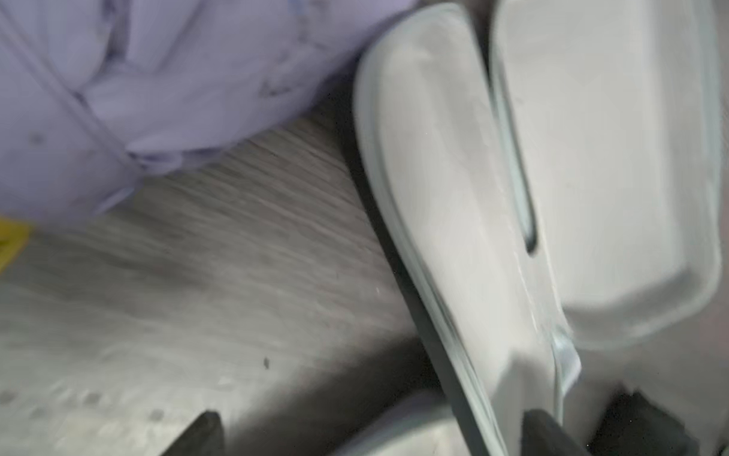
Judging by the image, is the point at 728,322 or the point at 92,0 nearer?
the point at 92,0

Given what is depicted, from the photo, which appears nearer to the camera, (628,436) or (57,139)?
(57,139)

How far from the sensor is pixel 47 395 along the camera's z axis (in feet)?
0.354

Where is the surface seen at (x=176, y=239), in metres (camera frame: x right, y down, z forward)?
(-0.053, 0.003, 0.115)

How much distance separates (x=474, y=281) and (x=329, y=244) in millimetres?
66

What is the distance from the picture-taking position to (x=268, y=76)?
0.257ft

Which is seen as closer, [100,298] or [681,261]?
[100,298]

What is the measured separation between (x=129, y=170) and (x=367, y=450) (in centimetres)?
11.2

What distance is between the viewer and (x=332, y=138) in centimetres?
13.1

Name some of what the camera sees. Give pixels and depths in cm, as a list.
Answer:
- pale-rimmed open sleeve (589,140): 17.5 cm

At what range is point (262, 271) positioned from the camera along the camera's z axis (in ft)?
0.424

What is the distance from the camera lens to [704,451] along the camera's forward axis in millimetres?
368

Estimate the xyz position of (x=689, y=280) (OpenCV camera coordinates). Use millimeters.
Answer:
(156, 23, 193)

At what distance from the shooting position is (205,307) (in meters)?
0.123

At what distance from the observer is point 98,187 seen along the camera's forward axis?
7.6cm

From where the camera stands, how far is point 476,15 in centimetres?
15.0

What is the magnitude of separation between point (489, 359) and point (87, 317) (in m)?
0.149

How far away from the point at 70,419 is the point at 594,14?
0.214 meters
